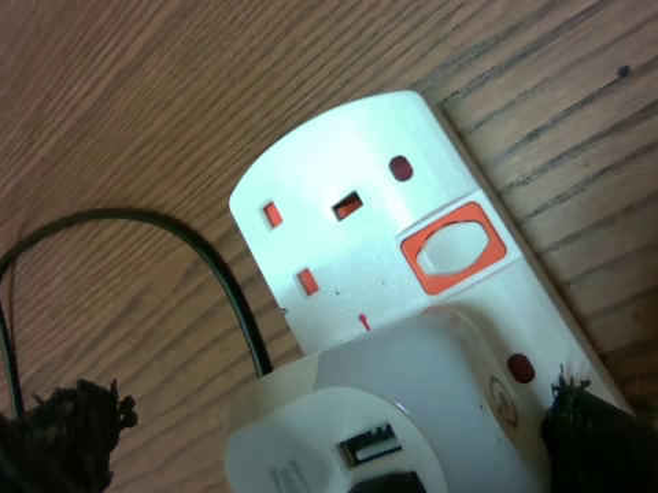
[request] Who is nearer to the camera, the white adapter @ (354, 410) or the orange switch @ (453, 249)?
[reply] the white adapter
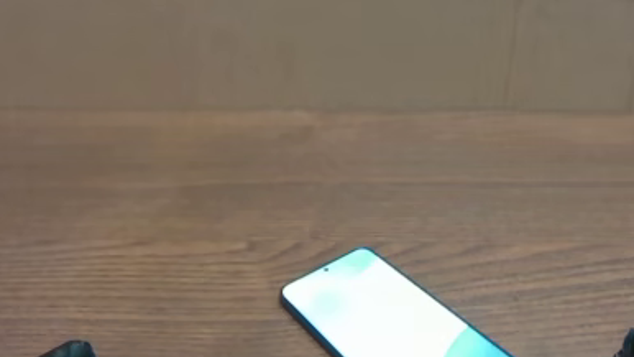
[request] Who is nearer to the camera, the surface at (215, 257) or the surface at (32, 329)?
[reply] the surface at (32, 329)
